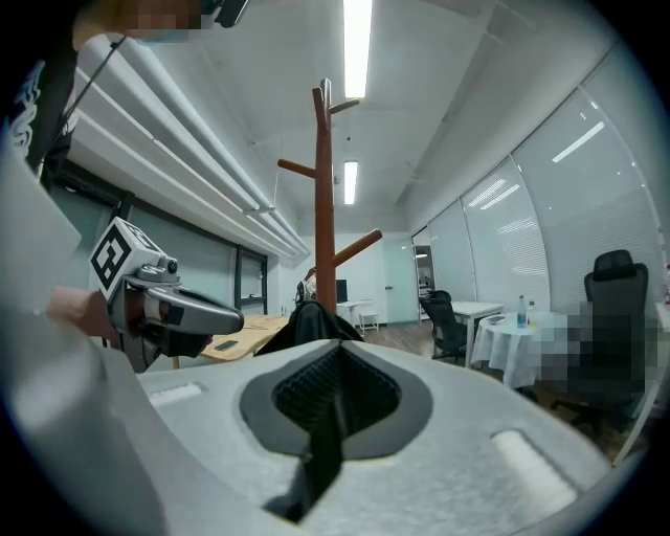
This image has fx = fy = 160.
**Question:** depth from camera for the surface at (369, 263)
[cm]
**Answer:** ~412.8 cm

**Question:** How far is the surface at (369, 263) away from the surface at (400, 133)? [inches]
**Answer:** ~117.2 in

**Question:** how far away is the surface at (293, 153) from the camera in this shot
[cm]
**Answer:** ~233.3 cm

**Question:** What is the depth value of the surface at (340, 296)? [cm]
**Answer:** ~320.8 cm

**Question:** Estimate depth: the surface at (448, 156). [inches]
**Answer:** ~81.4 in

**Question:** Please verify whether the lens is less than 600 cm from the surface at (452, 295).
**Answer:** yes

